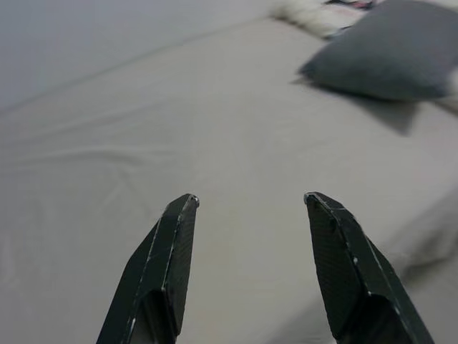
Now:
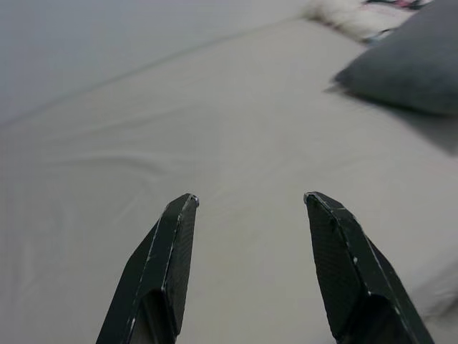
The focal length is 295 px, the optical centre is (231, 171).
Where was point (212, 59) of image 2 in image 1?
[185, 57]
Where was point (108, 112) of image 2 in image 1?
[83, 110]
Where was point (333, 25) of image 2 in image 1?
[298, 24]
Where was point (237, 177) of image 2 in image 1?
[213, 164]
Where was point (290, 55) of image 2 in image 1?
[258, 52]
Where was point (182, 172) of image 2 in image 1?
[161, 162]
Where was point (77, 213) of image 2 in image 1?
[59, 206]
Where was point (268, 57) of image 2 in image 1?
[238, 54]
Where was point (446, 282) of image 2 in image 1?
[400, 243]
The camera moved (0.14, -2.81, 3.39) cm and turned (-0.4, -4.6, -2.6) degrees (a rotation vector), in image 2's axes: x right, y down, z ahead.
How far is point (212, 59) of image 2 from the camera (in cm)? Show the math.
Same point in image 1: (185, 57)
Lens distortion: small
Without the rotation = (185, 57) rotated by (0.4, 4.6, 2.6) degrees = (214, 54)
Shift in y = 54 − 59 = -5 px, too small to triangulate
Depth ≈ 80.4 cm
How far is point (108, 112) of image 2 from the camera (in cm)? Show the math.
Same point in image 1: (83, 110)
Lens distortion: small
Without the rotation = (83, 110) rotated by (0.4, 4.6, 2.6) degrees = (114, 104)
Shift in y = 104 − 112 = -8 px, too small to triangulate
Depth ≈ 74.0 cm
